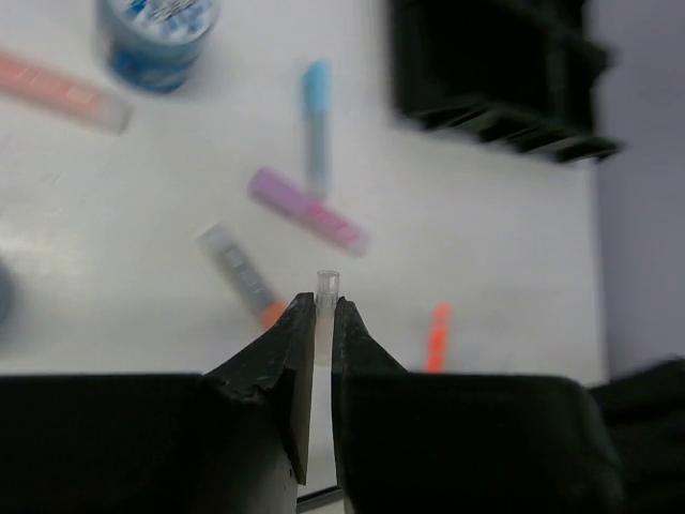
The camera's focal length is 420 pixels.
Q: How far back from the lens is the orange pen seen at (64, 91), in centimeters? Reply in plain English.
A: In this image, the depth of the orange pen seen at (64, 91) is roughly 25.5 cm.
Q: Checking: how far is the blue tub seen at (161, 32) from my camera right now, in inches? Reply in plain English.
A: The blue tub seen at (161, 32) has a depth from the camera of 9.2 in.
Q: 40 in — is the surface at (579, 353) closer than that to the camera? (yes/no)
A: yes
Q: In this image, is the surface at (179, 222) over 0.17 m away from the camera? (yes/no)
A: yes
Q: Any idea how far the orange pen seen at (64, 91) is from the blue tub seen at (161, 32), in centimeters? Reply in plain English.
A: The orange pen seen at (64, 91) and the blue tub seen at (161, 32) are 7.5 cm apart.
